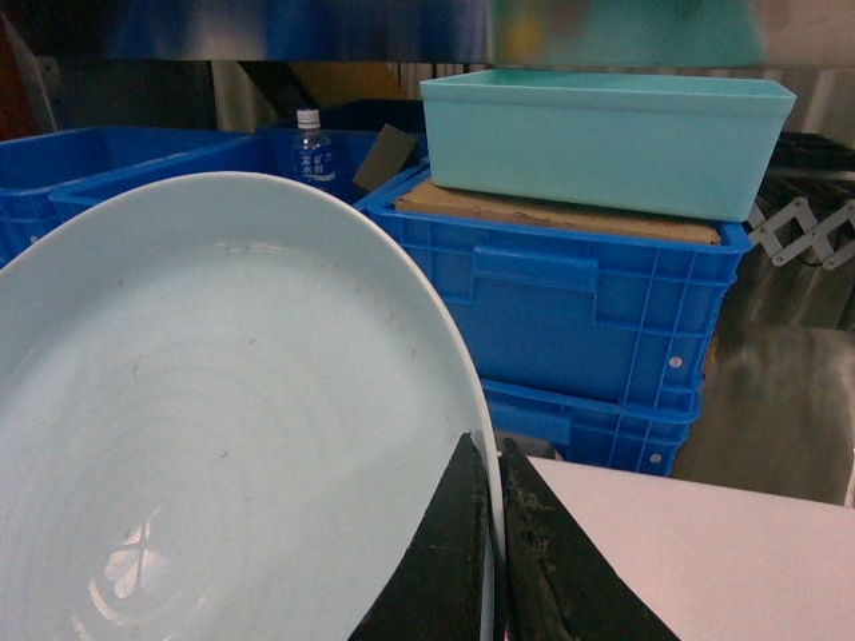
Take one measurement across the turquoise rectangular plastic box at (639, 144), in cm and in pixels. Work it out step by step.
Real size ≈ 29.9 cm
Endpoints: (428, 135), (771, 151)
Apparent size = √((771 − 428)² + (151 − 135)²) = 343 px
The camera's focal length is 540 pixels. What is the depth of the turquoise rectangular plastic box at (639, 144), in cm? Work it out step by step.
Depth = focal length × real size ÷ apparent size = 540 × 29.9 ÷ 343 = 47.1 cm
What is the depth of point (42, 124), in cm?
88.1
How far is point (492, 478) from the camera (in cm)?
8.6
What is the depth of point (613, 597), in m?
0.064
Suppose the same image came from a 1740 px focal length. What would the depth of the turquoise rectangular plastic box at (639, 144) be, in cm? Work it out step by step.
Depth = focal length × real size ÷ apparent size = 1740 × 29.9 ÷ 343 = 151.7 cm
